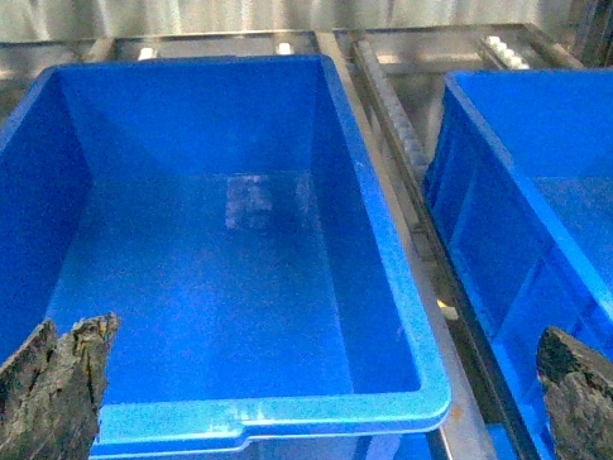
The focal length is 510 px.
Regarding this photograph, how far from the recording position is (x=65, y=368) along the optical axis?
8.3cm

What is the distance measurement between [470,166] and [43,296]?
480 millimetres

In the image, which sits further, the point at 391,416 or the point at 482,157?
the point at 482,157

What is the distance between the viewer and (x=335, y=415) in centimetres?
27.1

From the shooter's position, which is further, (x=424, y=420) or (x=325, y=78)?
(x=325, y=78)

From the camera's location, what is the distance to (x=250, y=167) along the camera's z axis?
745 millimetres

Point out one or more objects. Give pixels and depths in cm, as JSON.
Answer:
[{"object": "box", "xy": [255, 416], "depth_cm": 26.6}]

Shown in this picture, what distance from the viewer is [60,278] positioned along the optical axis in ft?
1.875

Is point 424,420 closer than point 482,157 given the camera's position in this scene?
Yes

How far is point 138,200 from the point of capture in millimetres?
695

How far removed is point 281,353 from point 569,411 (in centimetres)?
43.1

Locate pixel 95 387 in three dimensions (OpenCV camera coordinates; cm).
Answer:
(-3.9, 2.9, 9.1)

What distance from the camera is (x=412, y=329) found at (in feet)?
1.082

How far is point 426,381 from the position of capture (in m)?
0.295

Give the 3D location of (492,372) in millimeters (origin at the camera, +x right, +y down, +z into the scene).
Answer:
(167, 129, 464)

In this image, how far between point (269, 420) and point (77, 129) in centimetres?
56.2

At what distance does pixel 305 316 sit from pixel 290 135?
11.51 inches

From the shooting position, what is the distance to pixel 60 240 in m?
0.587
